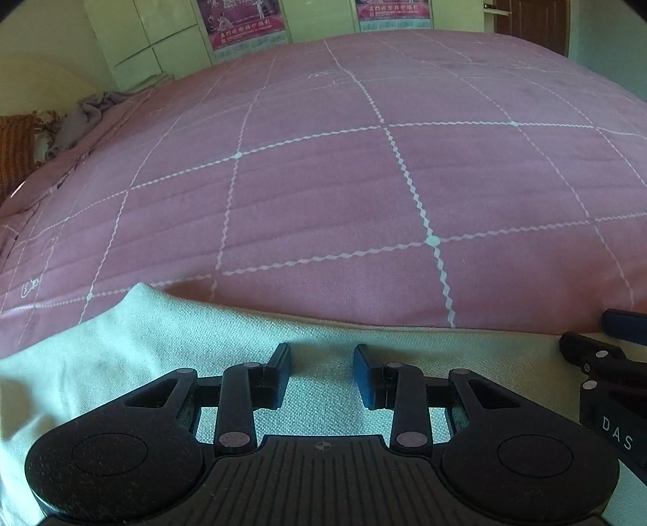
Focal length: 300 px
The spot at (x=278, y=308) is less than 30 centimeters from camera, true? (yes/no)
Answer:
Yes.
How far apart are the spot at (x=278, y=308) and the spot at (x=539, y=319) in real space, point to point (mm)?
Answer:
154 millimeters.
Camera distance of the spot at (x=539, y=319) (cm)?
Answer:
13.9 centimeters.
